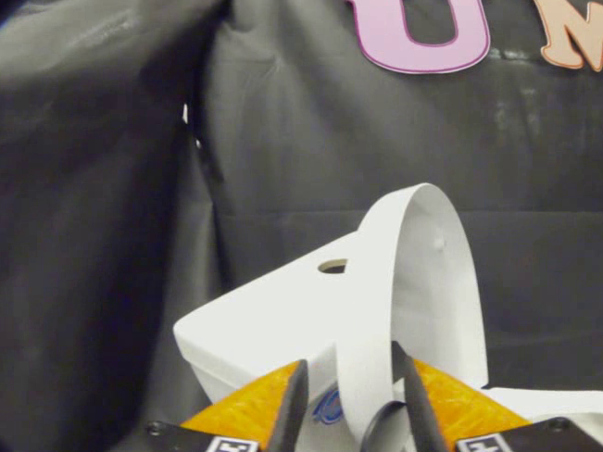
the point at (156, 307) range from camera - 416 mm
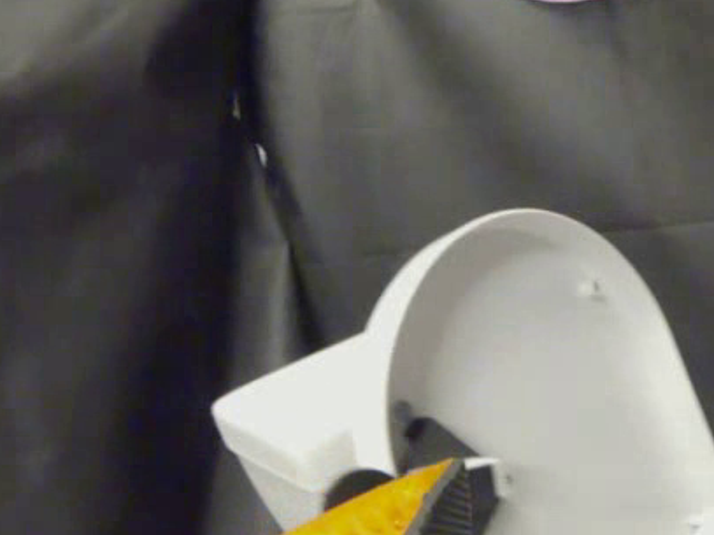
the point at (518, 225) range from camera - 374 mm
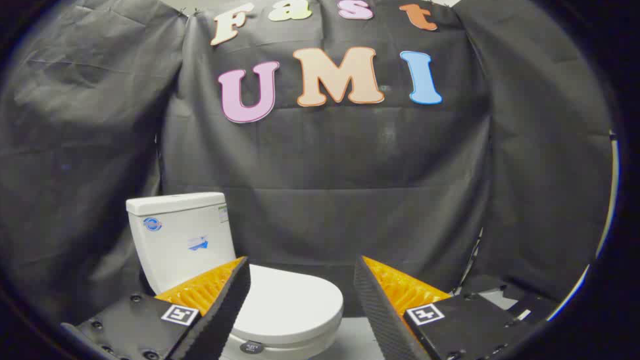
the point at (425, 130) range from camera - 789 mm
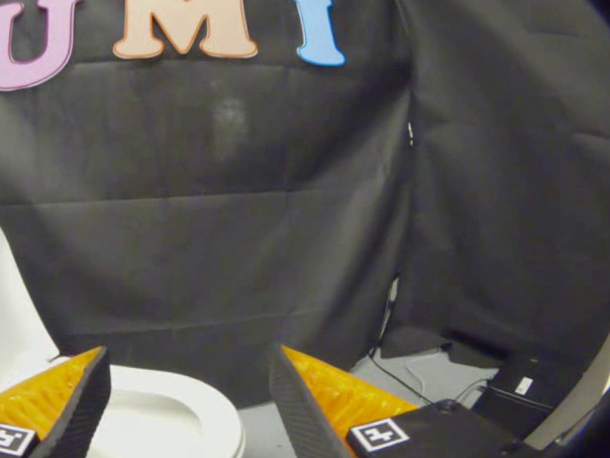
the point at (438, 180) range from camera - 1042 mm
